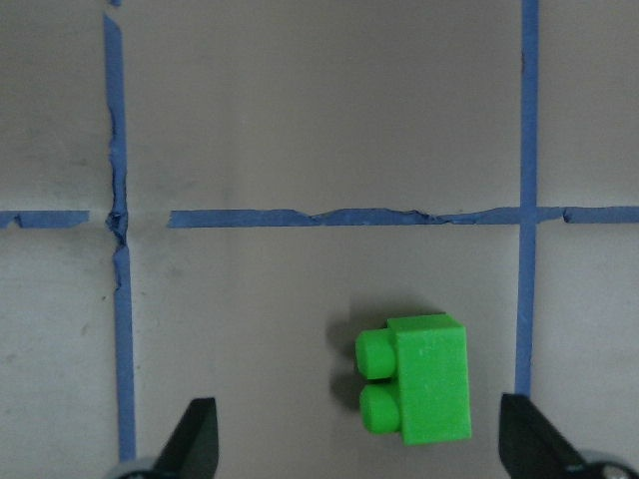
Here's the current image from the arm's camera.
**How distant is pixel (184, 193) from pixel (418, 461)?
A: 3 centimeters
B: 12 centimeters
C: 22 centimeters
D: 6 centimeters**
C: 22 centimeters

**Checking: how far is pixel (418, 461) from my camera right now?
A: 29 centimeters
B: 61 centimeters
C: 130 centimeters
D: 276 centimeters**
A: 29 centimeters

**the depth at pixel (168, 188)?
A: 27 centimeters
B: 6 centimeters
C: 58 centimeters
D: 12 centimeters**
A: 27 centimeters

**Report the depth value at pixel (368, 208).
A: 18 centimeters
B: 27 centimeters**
B: 27 centimeters

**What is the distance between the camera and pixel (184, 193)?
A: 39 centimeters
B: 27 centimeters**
B: 27 centimeters

